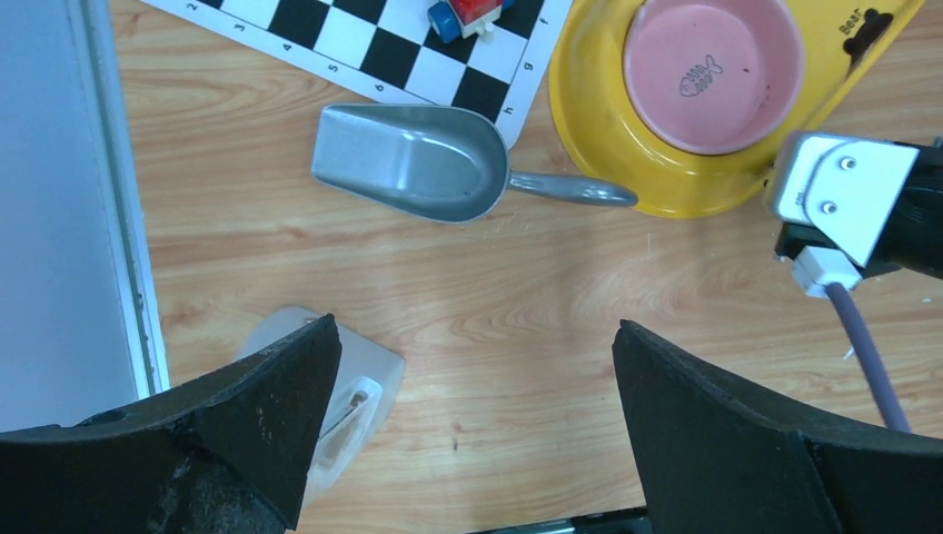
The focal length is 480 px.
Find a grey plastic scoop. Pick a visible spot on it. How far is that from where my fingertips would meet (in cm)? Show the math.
Where the fingertips would meet: at (475, 328), depth ≈ 14.9 cm
Grey plastic scoop: at (414, 156), depth ≈ 36.2 cm
Forward = object depth - fingertip depth = 36.2 - 14.9 = 21.3 cm
Right of the fingertips ≈ -4.8 cm
Down from the fingertips ≈ -10.4 cm
Total distance = √(forward² + right² + down²) = √(21.3² + (-4.8)² + (-10.4)²) = 24.2 cm
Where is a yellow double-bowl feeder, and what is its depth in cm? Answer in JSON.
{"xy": [688, 78], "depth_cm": 36.2}
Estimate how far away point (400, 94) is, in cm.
36.6
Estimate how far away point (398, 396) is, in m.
0.379
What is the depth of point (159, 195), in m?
0.361
